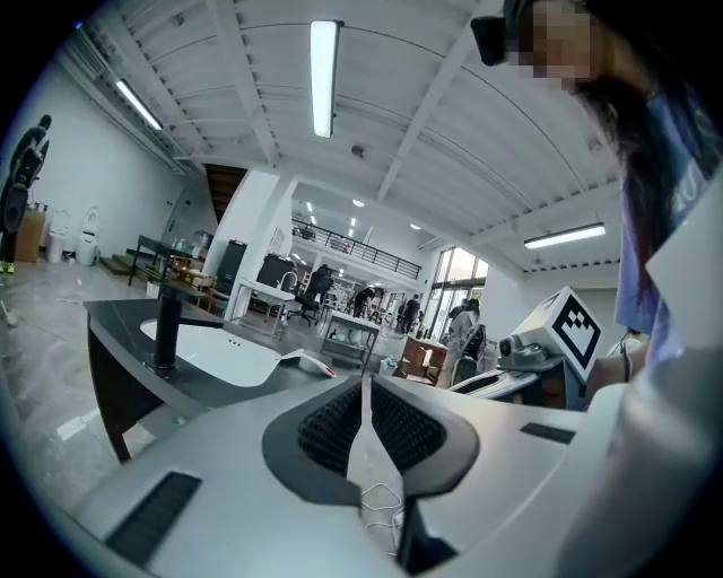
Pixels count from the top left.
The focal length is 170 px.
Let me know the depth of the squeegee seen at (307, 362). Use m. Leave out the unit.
0.59
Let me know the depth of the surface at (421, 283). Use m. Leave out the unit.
5.48
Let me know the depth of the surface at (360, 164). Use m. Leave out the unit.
2.15
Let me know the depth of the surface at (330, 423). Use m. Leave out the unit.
0.07
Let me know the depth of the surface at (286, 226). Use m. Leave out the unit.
4.53
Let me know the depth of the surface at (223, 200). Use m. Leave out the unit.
3.14
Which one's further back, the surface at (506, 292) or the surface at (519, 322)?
surface at (506, 292)
